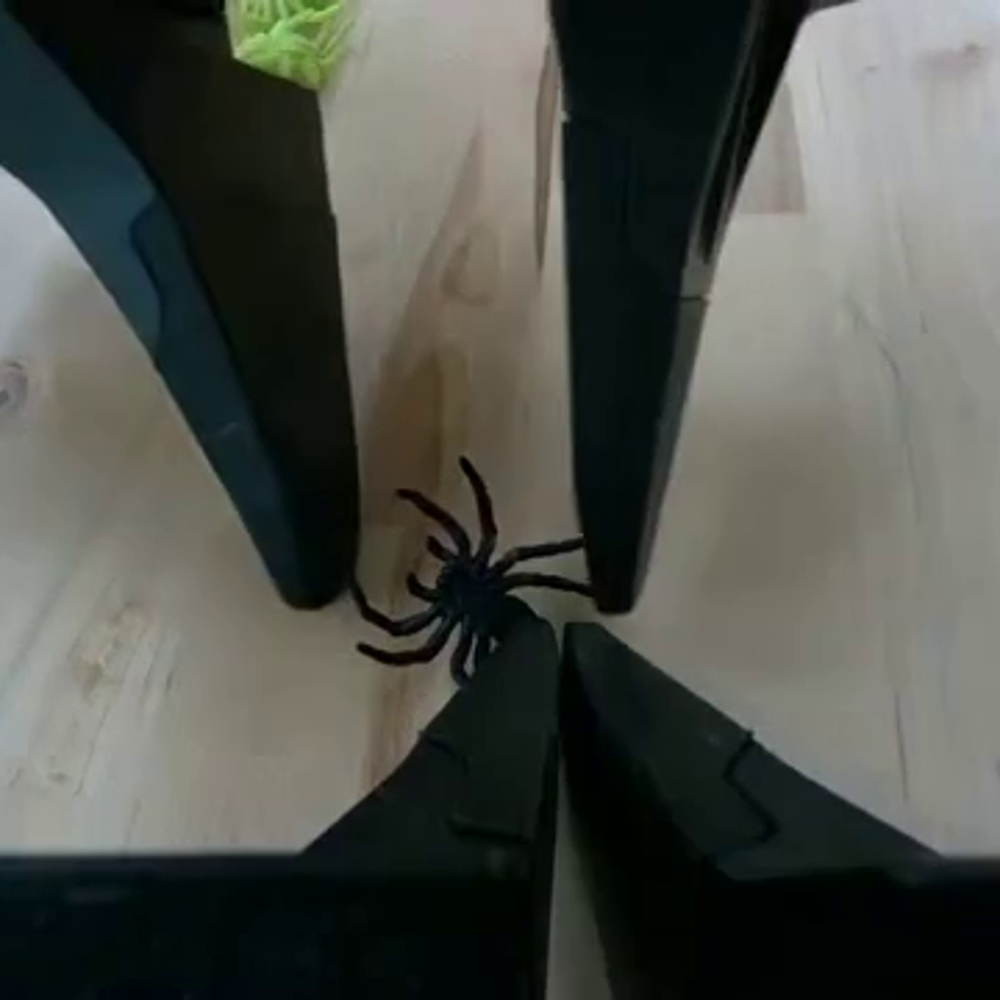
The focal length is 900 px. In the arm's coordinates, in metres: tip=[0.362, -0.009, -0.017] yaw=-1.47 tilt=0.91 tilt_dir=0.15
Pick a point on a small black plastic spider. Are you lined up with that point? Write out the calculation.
Small black plastic spider: at (468, 598)
Going straight down, the gripper lands at: (563, 667)
Error right in the image ≈ -0.012 m
Error up in the image ≈ 0.009 m
Image right, in the arm's axes = (cos(yaw), sin(yaw)) = (cos(-1.47), sin(-1.47)) = (0.101, -0.995)
Image up, in the arm's axes = (-sin(yaw), cos(yaw)) = (0.995, 0.101)
Move = error right * image right + error up * image up = -0.012 * (0.101, -0.995) + 0.009 * (0.995, 0.101) = (0.008, 0.013) m
New position = tip + move = (0.362, -0.009) + (0.008, 0.013) = (0.370, 0.004) m
Distance to move = sqrt(0.008^2 + 0.013^2) = 0.015 m
Lined up (within 0.02 m)? 0.015 < 0.02, so yes
